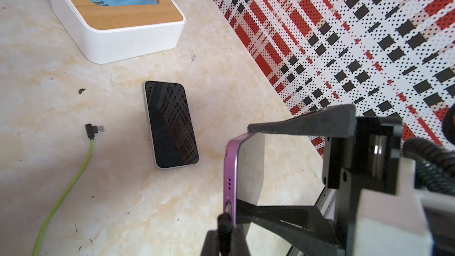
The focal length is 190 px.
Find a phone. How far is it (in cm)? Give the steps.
Pixel: (170, 124)
Edges: (164, 82), (178, 167)
Apparent size = sqrt((178 - 164)^2 + (167 - 82)^2) = 86 px
Real size ≈ 14.5 cm
Depth = focal length * real size / apparent size = 190 * 14.5 / 86 = 32.0 cm
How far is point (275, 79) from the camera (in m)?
0.601
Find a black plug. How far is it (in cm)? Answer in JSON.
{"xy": [91, 129], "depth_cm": 25.5}
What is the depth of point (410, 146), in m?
0.124
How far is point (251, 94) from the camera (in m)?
0.473
